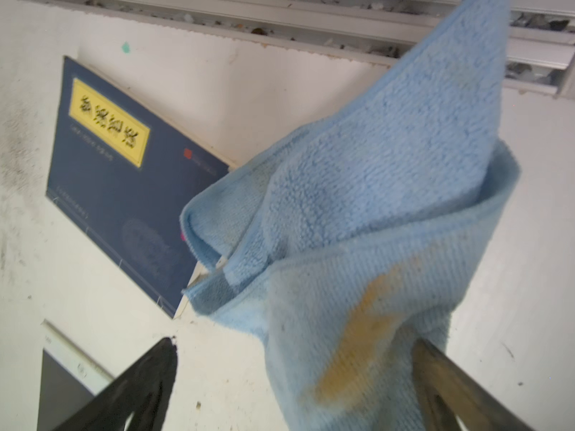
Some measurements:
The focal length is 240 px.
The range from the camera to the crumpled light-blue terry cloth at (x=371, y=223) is 0.098 m.
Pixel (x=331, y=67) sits 0.143 m from the camera.
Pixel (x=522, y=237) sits 0.120 m from the camera.
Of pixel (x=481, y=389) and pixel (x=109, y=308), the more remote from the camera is pixel (x=109, y=308).
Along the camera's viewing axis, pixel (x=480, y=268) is 0.128 m out.
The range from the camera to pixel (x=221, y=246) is 0.157 m.
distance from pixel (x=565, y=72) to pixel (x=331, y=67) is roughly 0.111 m
